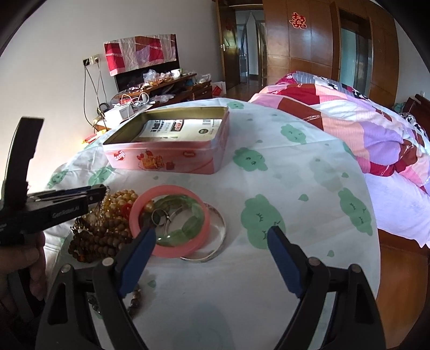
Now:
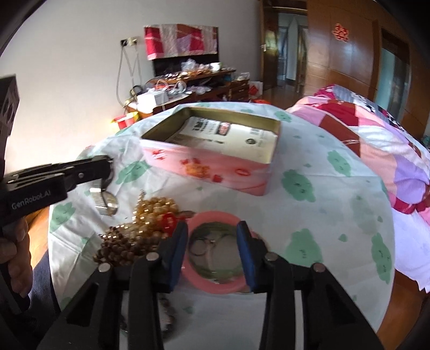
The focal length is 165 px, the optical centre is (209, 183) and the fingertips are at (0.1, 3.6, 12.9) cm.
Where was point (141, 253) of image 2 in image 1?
[105, 234]
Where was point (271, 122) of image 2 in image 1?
[220, 110]
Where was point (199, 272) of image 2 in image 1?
[158, 242]
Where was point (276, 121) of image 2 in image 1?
[224, 108]
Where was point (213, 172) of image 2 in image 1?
[165, 160]
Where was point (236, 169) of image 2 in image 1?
[183, 152]
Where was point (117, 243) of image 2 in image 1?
[85, 231]
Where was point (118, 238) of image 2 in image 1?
[86, 228]
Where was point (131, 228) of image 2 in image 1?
[97, 218]
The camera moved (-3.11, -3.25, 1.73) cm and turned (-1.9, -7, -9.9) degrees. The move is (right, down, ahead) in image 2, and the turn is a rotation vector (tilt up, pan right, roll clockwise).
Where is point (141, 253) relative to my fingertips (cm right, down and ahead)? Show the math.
Match in image 1: (105, 234)
Lens distortion: large, but it has little effect on this depth
With the camera's turn undone = (105, 234) rotated by (1.9, 7, 9.9) degrees = (126, 209)
Parallax in y = 209 - 253 = -44 px
Pixels from centre = 209 - 183 = 26 px
Depth = (focal length * move down - pixels from centre * move ahead) / parallax = (165 * (-3.25) - 26 * 1.73) / (-44) = (-536.25 - 44.98) / (-44) = -581.23 / (-44) = 13.2 cm
Right of the camera: about -6.3 cm
Down from the camera: about 6.4 cm
From the fingertips = (right, down, depth) - fingertips = (-6.3, 6.4, 13.2) - (0.1, 3.6, 12.9) = (-6.4, 2.8, 0.3) cm
Between the fingers? no
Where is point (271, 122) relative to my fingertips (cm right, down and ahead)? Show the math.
Match in image 1: (220, 110)
Lens distortion: too large to triangulate
Depth by eye: about 26.7 cm
Right of the camera: about 11.1 cm
Down from the camera: about -10.9 cm
From the fingertips = (right, down, depth) - fingertips = (11.1, -10.9, 26.7) - (0.1, 3.6, 12.9) = (11.0, -14.5, 13.8) cm
Between the fingers? no
